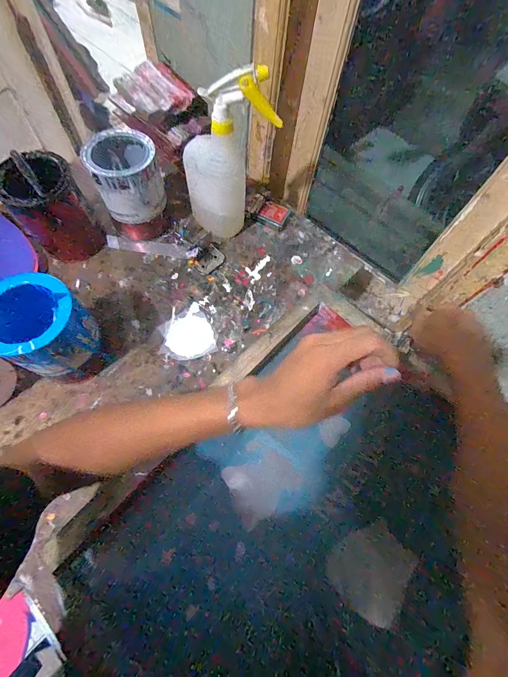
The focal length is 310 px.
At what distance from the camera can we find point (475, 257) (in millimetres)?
461

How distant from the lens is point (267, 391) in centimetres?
28.5

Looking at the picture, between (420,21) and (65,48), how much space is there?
5.227ft

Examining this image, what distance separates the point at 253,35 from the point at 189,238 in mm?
319

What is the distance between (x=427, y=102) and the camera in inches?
25.57

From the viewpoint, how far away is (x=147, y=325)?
52.0 cm

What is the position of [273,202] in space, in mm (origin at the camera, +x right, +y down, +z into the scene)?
(40, -277, 630)

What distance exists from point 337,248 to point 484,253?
241 millimetres

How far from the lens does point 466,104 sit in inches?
24.05

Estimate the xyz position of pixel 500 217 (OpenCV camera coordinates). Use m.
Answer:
(0.363, -0.178, 0.455)

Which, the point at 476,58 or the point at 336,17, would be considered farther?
the point at 476,58

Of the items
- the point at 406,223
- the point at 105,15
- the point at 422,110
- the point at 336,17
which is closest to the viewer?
the point at 336,17

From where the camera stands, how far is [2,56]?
98.4cm

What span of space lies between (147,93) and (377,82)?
0.463m

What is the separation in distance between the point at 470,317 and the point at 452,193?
0.357 metres

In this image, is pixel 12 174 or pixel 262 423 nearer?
pixel 262 423

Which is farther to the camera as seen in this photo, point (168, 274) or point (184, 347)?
point (168, 274)

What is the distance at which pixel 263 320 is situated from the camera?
538 millimetres

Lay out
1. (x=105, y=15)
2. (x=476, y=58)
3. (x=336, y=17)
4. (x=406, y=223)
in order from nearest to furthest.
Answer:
(x=336, y=17)
(x=476, y=58)
(x=406, y=223)
(x=105, y=15)

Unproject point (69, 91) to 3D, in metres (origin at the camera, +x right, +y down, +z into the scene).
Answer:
(-0.772, -1.034, 1.292)

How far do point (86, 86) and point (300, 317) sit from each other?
1913 millimetres

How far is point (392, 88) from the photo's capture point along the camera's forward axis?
25.43 inches

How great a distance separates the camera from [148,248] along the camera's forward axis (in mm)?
586
